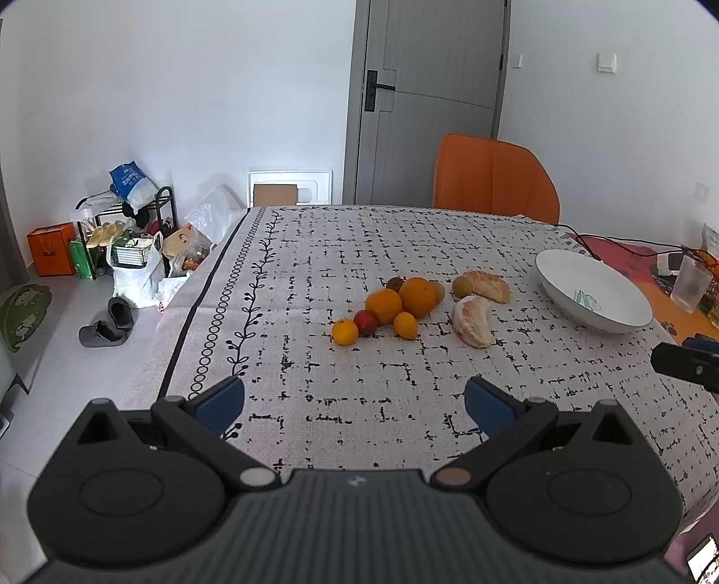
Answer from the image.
### For point (454, 82) and point (120, 335), which is farther from the camera?
point (454, 82)

### Which one is more in the foreground, point (520, 306) or point (396, 42)?
point (520, 306)

### what depth is point (626, 187) at
0.86 metres

### How far is point (420, 396) from me, looking through this camera?
0.27 metres

### Quick one: depth of point (366, 72)?
1.46 metres

### Length of the straight line joining point (454, 82) and point (420, 396)?
1.87 metres

